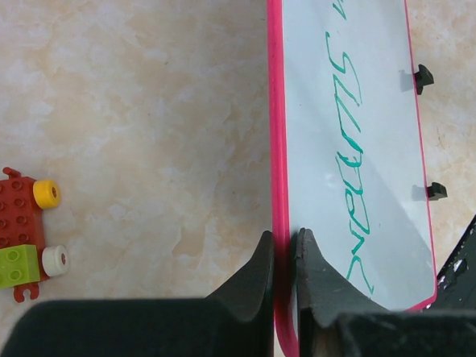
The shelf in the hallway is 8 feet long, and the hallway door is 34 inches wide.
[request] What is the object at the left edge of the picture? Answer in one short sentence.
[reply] It is a small toy built from plastic bricks.
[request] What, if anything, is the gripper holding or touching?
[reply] The gripper is holding a flat white object with a pinkish-red edge and green handwriting on it.
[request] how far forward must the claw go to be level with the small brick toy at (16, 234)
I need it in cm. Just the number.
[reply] 8.6
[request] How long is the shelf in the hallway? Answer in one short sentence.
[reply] The shelf in the hallway is 8 feet long.
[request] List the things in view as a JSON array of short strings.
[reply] ["black gripper", "white panel with pinkish-red edge and green writing", "toy made of red, green, yellow and white bricks", "beige mottled surface", "dark patterned area"]
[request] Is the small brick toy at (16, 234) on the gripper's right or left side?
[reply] left
